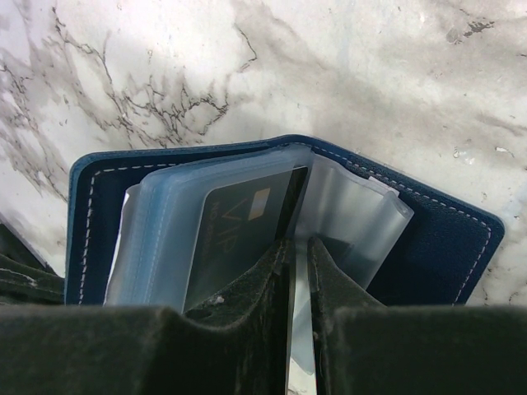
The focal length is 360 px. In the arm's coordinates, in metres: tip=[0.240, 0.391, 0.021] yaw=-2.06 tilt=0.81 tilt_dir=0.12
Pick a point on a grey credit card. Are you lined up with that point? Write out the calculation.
Grey credit card: at (249, 206)
Spot straight below the gripper: (300, 244)
Error right in the picture ≈ 0.002 m
Error up in the picture ≈ 0.025 m
Picture right, in the arm's axes = (cos(yaw), sin(yaw)) = (cos(-2.06), sin(-2.06)) = (-0.470, -0.883)
Picture up, in the arm's axes = (-sin(yaw), cos(yaw)) = (0.883, -0.470)
Move = error right × picture right + error up × picture up = 0.002 × (-0.470, -0.883) + 0.025 × (0.883, -0.470) = (0.021, -0.014) m
Target = tip + move = (0.240, 0.391) + (0.021, -0.014) = (0.261, 0.377) m
Distance to move = √(0.021² + (-0.014)²) = 0.025 m
Lined up (within 0.02 m)? 0.025 ≥ 0.02, so no
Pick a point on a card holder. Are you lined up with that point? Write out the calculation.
Card holder: at (436, 262)
Spot straight below the gripper: (300, 244)
Error right in the picture ≈ 0.053 m
Error up in the picture ≈ 0.001 m
Picture right, in the arm's axes = (cos(yaw), sin(yaw)) = (cos(-2.06), sin(-2.06)) = (-0.470, -0.883)
Picture up, in the arm's axes = (-sin(yaw), cos(yaw)) = (0.883, -0.470)
Move = error right × picture right + error up × picture up = 0.053 × (-0.470, -0.883) + 0.001 × (0.883, -0.470) = (-0.024, -0.047) m
Target = tip + move = (0.240, 0.391) + (-0.024, -0.047) = (0.216, 0.344) m
Distance to move = √((-0.024)² + (-0.047)²) = 0.053 m
Lined up (within 0.02 m)? 0.053 ≥ 0.02, so no
